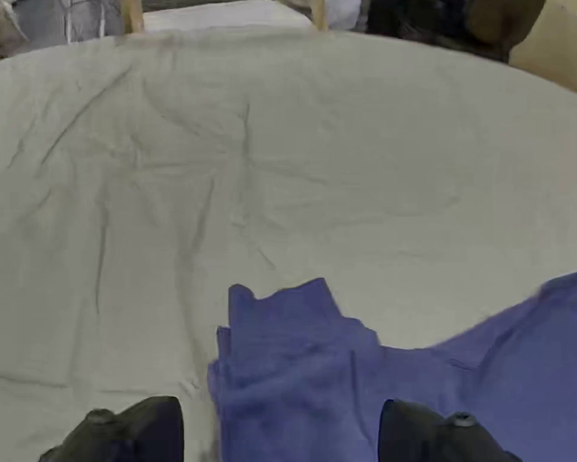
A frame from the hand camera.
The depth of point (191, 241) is 10.8 inches.
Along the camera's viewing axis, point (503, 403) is 8.1 inches out.
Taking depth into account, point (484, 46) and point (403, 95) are 40.2 inches apart.
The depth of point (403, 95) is 19.4 inches.
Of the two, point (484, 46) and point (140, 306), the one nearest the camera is point (140, 306).
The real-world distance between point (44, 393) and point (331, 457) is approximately 7.9 inches.
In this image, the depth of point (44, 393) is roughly 7.0 inches.
